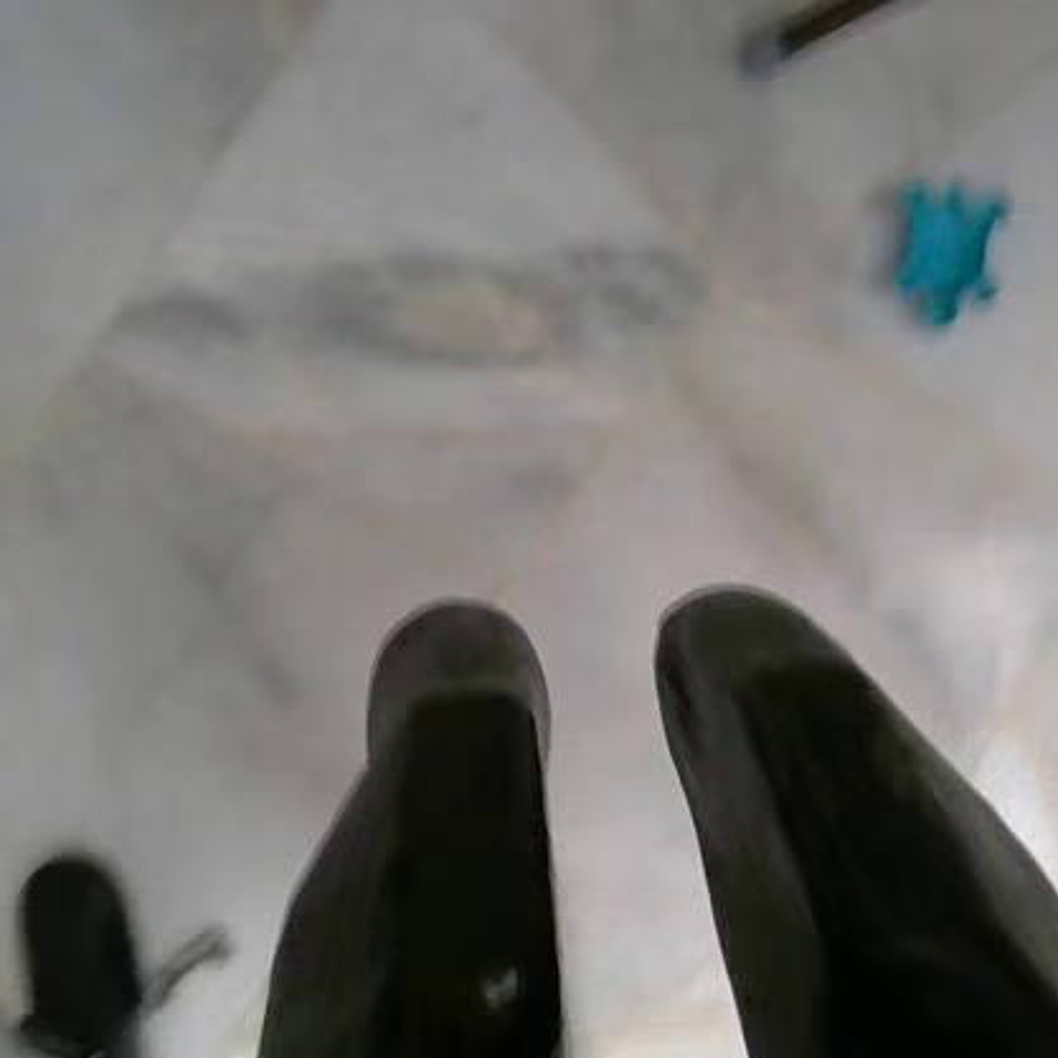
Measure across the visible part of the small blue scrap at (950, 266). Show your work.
Actual span ≈ 9.2 cm
Endpoints: (947, 326), (956, 184)
Span in pixels = sqrt((956 - 947)^2 + (326 - 184)^2) = 142 px
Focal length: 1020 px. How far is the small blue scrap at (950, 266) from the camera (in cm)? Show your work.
Depth = focal length * actual span / span in pixels = 1020 * 9.2 / 142 = 66.1 cm
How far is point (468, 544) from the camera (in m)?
0.65
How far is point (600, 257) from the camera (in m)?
0.66
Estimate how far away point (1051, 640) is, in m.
0.65
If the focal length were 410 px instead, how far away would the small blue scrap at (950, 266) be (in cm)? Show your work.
Depth = focal length * actual span / span in pixels = 410 * 9.2 / 142 = 26.6 cm
